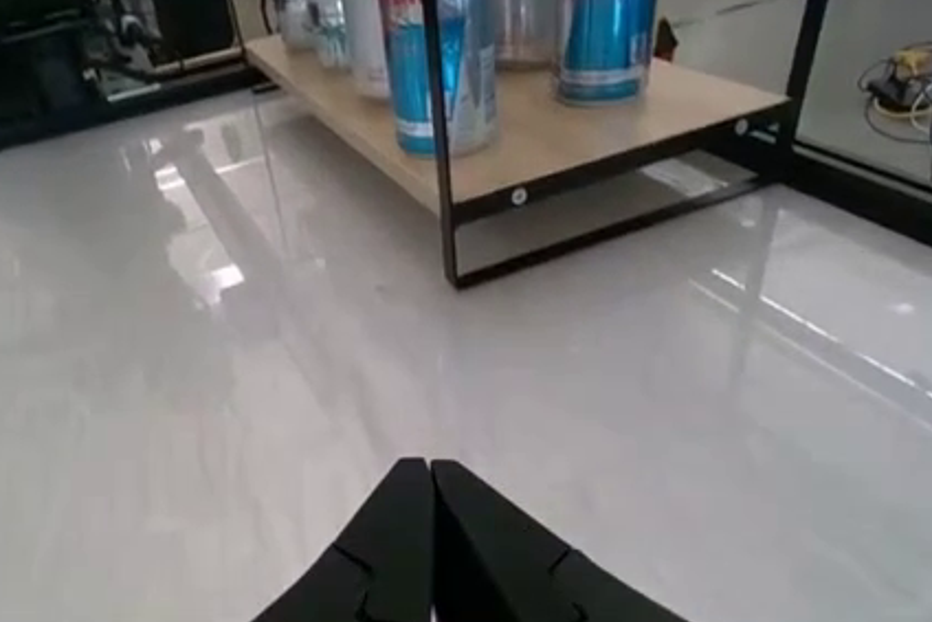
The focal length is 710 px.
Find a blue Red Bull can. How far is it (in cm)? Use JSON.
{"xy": [605, 23], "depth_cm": 36.4}
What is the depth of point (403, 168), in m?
0.341
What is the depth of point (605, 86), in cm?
38.2
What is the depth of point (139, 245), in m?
0.413
